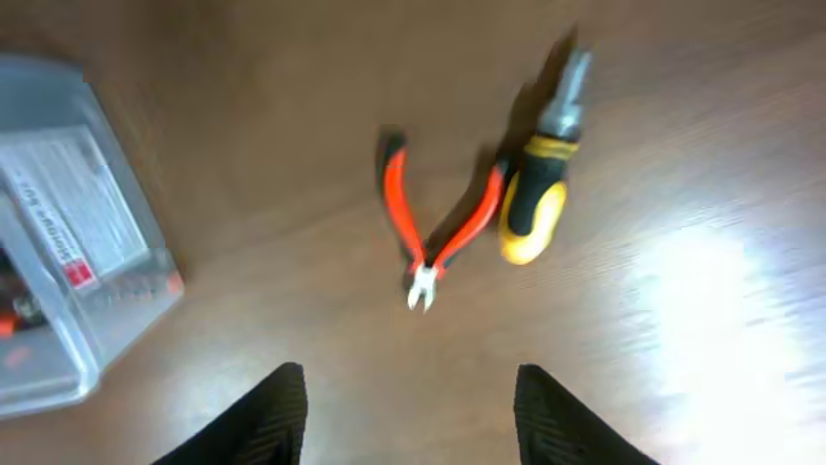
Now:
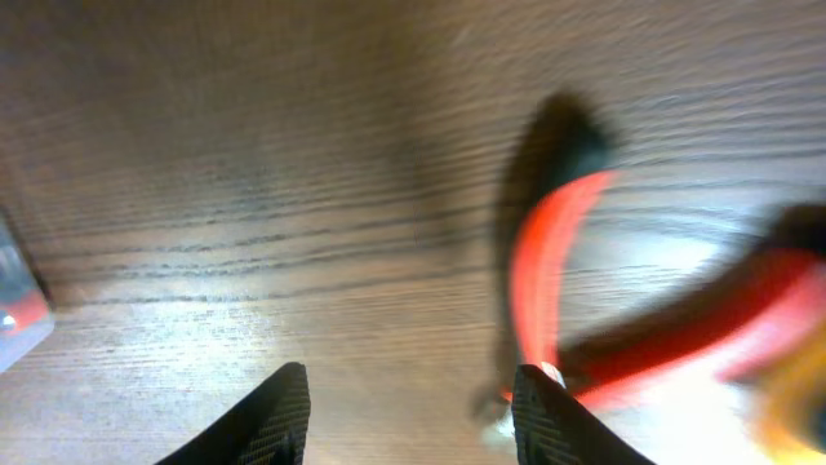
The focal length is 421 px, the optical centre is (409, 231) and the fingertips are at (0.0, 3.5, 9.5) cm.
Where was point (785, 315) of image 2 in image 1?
[492, 196]
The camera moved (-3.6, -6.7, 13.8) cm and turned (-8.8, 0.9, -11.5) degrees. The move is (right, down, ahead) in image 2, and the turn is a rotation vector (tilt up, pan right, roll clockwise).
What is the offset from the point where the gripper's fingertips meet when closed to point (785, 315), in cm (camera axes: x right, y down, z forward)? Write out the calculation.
In image 1: (492, 196)
Lens distortion: small
Without the rotation = (492, 196) rotated by (8.8, -0.9, 11.5) degrees = (499, 147)
Shift in x = 499 - 785 = -286 px
Pixels from centre = 499 - 409 = 90 px
Depth = (focal length * move right - pixels from centre * move ahead) / shift = (421 * (-3.6) - 90 * 13.8) / (-286) = (-1515.6 - 1242) / (-286) = -2757.6 / (-286) = 9.6 cm
Right of the camera = (x - centre x) * depth / focal length = (785 - 409) * 9.6 / 421 = 8.6 cm
Down from the camera = (y - centre y) * depth / focal length = (315 - 231) * 9.6 / 421 = 1.9 cm
From the fingertips = (right, down, depth) - fingertips = (8.6, 1.9, 9.6) - (0.0, 3.5, 9.5) = (8.6, -1.6, 0.1) cm
Between the fingers? no
